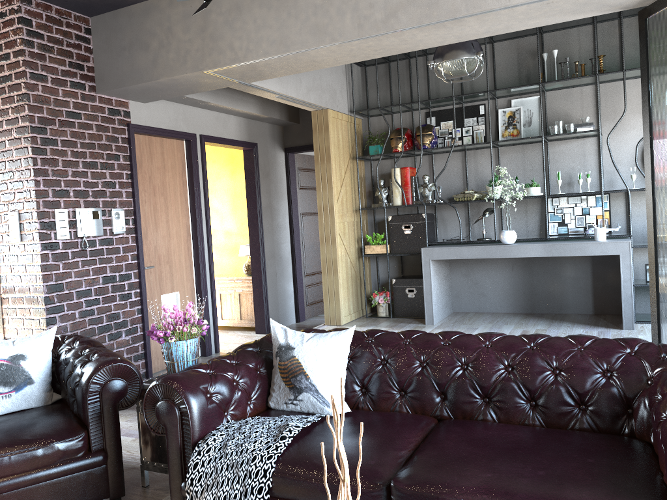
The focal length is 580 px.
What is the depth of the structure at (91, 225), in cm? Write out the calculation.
Endpoints: (89, 208), (89, 237)
Actual size ≈ 26.3 cm
Size in pixels = 237 − 208 = 29 px
Distance from the camera = focal length × actual size ÷ size in pixels = 580 × 26.3 ÷ 29 = 526.0 cm
